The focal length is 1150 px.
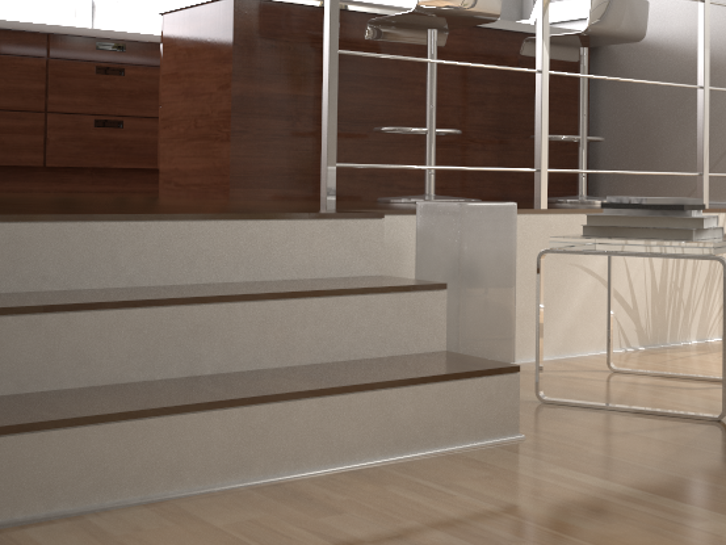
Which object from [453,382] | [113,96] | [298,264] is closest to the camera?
[453,382]

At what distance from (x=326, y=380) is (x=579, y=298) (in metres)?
1.50

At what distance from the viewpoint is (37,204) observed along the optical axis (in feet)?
10.5

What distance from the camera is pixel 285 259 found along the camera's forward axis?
8.69 ft

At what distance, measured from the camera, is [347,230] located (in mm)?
2734

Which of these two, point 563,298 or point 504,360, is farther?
point 563,298

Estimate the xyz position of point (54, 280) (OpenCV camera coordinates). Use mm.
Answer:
(-609, 10, 2361)

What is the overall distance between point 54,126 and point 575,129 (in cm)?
248

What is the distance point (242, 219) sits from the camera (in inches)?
102

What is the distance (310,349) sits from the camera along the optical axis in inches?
94.8

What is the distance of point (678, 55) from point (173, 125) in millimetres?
2178

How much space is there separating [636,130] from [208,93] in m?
1.97

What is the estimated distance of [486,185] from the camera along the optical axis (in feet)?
16.2

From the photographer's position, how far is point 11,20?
17.8ft

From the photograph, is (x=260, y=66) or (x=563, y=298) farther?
(x=260, y=66)

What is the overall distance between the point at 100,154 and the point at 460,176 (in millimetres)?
1918

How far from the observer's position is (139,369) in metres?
2.21

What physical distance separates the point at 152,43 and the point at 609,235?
3661 mm

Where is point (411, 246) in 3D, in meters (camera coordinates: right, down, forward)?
(0.13, -0.07, 3.15)

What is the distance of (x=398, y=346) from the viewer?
2533 mm

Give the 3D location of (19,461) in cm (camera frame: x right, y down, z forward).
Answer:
(-52, 28, 184)

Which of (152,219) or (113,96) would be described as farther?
(113,96)

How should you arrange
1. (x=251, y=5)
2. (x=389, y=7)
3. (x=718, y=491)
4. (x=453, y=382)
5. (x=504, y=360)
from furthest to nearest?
(x=389, y=7), (x=251, y=5), (x=504, y=360), (x=453, y=382), (x=718, y=491)
